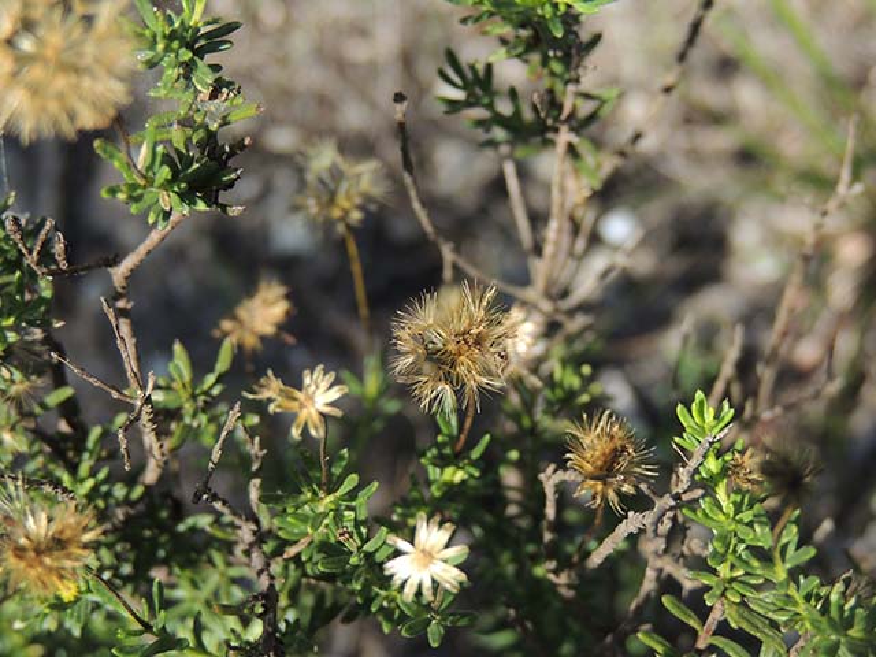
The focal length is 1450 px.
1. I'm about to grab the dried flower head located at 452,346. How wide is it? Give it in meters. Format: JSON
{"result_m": 0.020}
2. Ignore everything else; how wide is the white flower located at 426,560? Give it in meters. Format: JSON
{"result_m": 0.014}
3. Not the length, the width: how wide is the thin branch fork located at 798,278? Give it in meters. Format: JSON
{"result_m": 0.003}
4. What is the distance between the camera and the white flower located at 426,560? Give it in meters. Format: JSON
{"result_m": 0.236}
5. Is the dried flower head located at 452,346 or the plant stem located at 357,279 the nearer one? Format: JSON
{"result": "dried flower head"}
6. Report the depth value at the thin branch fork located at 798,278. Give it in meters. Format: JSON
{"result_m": 0.317}
